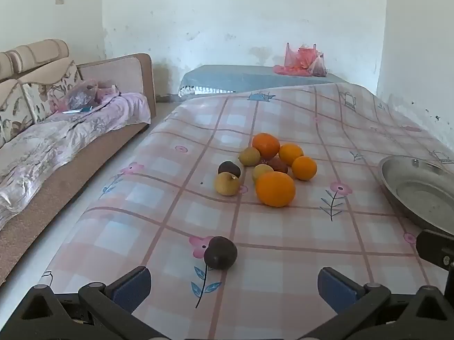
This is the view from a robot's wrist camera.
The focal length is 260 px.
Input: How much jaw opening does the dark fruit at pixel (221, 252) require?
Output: 2.4 centimetres.
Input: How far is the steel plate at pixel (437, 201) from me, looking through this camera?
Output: 26.2 centimetres.
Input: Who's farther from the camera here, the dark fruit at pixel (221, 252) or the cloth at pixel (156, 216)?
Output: The cloth.
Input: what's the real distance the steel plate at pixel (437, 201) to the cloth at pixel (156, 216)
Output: 34.4 centimetres.
